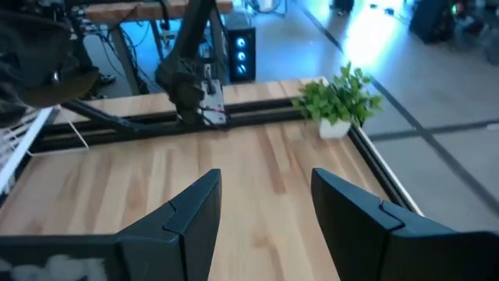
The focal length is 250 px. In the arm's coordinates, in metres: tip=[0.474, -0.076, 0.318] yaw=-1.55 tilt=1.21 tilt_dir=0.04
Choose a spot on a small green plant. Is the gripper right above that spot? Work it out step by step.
Small green plant: pixel (337, 101)
Going straight down, the gripper lands: below the picture
Error right in the picture ≈ 0.150 m
Error up in the picture ≈ 0.348 m
Picture right, in the arm's axes = (cos(yaw), sin(yaw)) = (cos(-1.55), sin(-1.55)) = (0.021, -1.000)
Picture up, in the arm's axes = (-sin(yaw), cos(yaw)) = (1.000, 0.021)
Move = error right × picture right + error up × picture up = 0.150 × (0.021, -1.000) + 0.348 × (1.000, 0.021) = (0.351, -0.143) m
Target = tip + move = (0.474, -0.076) + (0.351, -0.143) = (0.825, -0.219) m
Distance to move = √(0.351² + (-0.143)²) = 0.379 m
Lined up (within 0.02 m)? 0.379 ≥ 0.02, so no
